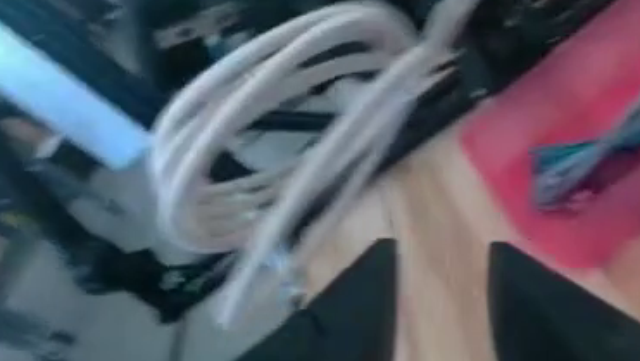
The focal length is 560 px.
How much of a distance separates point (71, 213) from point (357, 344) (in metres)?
0.778

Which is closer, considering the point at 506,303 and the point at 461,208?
the point at 506,303

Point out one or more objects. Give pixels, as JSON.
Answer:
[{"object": "coil", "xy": [290, 113]}]

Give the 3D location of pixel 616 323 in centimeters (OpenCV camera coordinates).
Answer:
(3.8, 1.8, 6.8)

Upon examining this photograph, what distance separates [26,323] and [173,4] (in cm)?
323.7

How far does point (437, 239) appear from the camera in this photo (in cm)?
59.0

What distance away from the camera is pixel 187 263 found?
89.9 centimetres

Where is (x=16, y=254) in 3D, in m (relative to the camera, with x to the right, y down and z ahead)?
(-1.814, 0.445, 3.641)

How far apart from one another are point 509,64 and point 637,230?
27.7cm

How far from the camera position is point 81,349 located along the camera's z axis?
319.7 centimetres

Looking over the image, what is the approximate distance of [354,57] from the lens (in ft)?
0.866

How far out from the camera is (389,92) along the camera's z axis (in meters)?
0.261

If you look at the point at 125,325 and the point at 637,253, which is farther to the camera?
the point at 125,325

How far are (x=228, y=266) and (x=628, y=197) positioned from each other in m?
0.595

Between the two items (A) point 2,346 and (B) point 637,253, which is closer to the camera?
(B) point 637,253

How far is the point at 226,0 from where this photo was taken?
274 mm

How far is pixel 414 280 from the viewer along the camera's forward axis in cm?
57.7

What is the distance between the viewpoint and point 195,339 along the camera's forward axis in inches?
97.49
